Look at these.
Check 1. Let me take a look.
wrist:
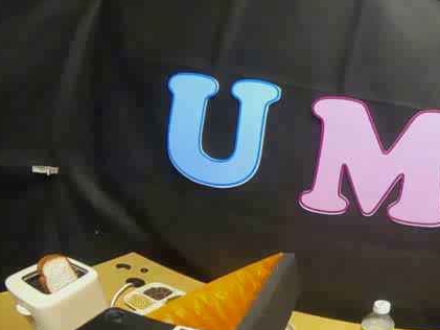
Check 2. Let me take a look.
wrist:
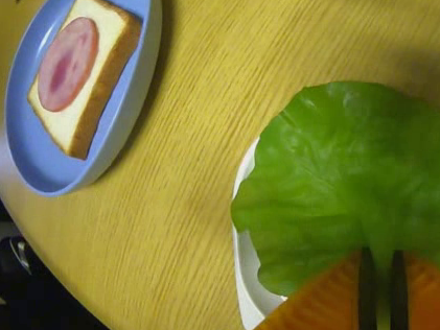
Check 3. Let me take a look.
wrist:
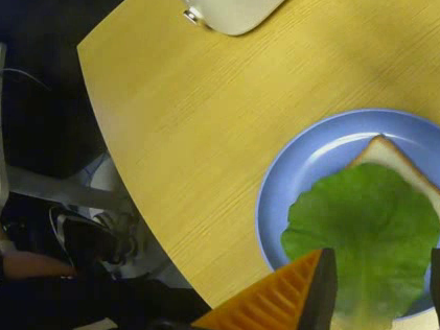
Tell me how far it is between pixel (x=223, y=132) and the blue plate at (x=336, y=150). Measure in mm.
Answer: ~135 millimetres
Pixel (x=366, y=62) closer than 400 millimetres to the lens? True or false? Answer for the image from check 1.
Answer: false
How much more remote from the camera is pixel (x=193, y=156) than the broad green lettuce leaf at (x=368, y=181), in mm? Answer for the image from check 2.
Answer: ~80 millimetres
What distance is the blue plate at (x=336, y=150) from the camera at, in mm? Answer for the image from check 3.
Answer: ~293 millimetres
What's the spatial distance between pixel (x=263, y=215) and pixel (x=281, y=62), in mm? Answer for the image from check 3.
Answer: ~190 millimetres
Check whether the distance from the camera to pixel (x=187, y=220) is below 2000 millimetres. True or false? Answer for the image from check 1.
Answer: true
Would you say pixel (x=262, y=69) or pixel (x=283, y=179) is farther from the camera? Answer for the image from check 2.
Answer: pixel (x=262, y=69)
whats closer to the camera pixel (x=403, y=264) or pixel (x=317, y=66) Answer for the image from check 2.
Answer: pixel (x=403, y=264)
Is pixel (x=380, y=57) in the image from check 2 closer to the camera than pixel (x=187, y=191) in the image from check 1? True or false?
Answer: true
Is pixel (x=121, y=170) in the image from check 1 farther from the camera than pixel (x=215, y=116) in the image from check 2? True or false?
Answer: true
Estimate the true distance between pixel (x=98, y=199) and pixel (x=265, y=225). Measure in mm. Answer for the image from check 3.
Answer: ~1344 millimetres
